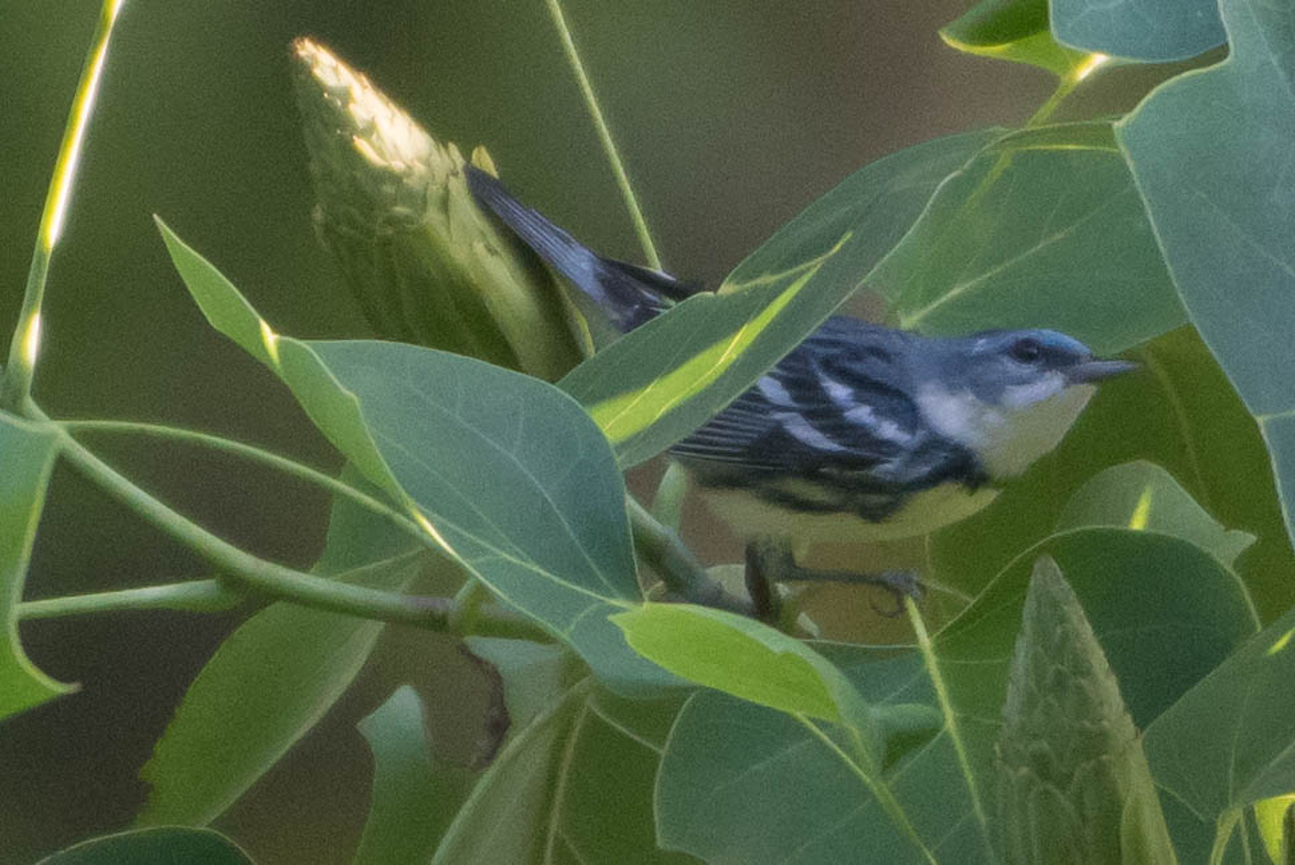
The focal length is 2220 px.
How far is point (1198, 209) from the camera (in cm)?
26.1
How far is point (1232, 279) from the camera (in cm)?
25.8
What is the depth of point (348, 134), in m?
0.315
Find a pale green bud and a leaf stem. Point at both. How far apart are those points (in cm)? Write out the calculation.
Pale green bud: at (422, 229), depth ≈ 32.3 cm
Leaf stem: at (250, 455), depth ≈ 30.5 cm
Difference across the image ≈ 3.9 cm
Depth difference = 32.3 − 30.5 = 1.8 cm
Straight-line distance = √(difference across the image² + depth difference²) = √(3.9² + 1.8²) = 4.3 cm
